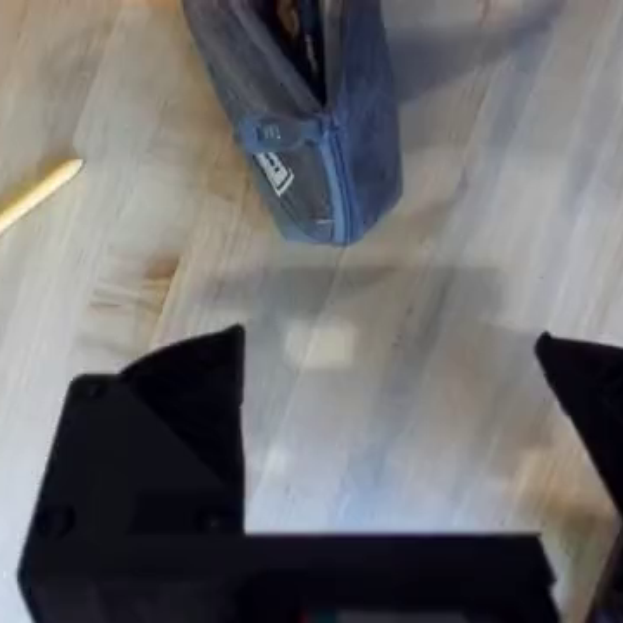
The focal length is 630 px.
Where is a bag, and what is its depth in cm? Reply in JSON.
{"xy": [293, 52], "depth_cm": 31.2}
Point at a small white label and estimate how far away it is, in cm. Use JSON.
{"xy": [277, 173], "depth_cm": 33.6}
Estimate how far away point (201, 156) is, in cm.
38.9
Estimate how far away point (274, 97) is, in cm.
30.4
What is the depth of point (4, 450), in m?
0.400
